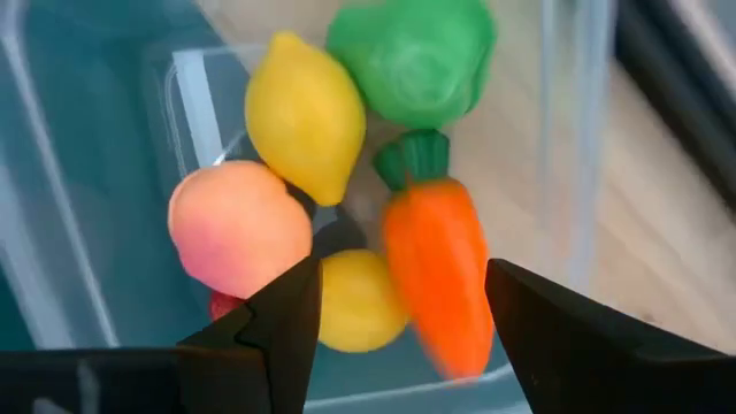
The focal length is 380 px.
In a horizontally mirrored copy of this shot, the yellow lemon at (305,113) sits on which side of the carrot at (432,231), left or right?
right

Suppose the frame gets spun around a half turn. Would the carrot at (432,231) then be to the right or left of the yellow lemon at (305,113)?
left

